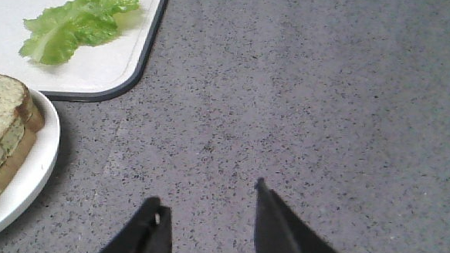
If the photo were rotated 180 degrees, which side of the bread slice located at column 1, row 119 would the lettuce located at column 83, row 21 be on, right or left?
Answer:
Left
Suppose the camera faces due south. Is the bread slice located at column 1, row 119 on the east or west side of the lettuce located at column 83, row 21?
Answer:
East
